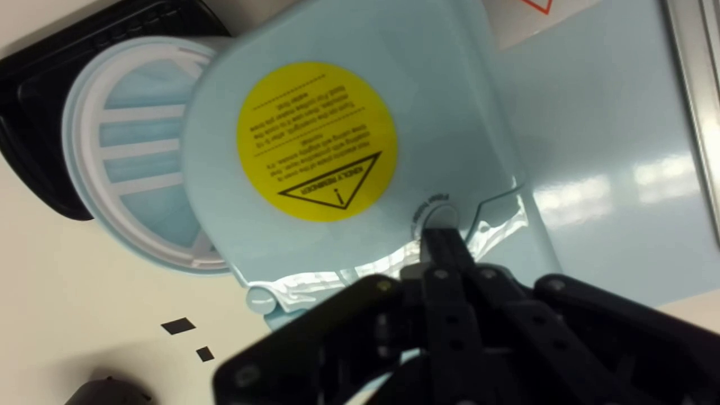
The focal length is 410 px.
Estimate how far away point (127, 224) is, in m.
0.21
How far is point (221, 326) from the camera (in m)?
0.49
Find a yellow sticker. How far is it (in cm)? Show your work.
Location: (316, 128)
Edge pixels: (237, 141), (396, 141)
Span in the image = 396 − 237 = 159 px
True span ≈ 6.4 cm
Depth = focal length × true span ÷ span in the image = 410 × 6.4 ÷ 159 = 16.5 cm
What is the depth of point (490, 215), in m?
0.17
